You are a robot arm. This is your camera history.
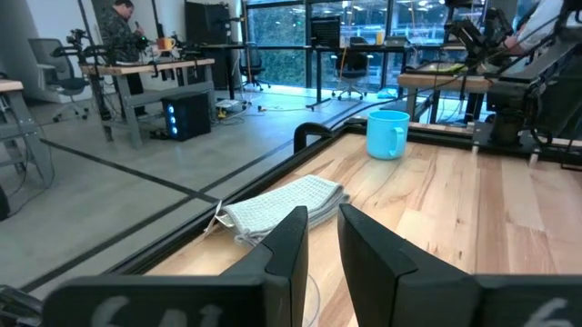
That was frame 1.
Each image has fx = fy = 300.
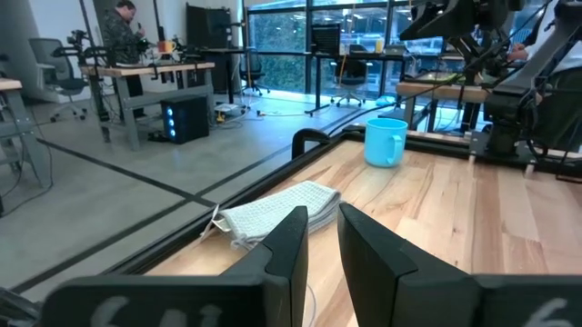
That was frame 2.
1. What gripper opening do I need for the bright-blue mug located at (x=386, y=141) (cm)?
8.5
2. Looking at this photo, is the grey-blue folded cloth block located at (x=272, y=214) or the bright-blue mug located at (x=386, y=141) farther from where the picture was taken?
bright-blue mug
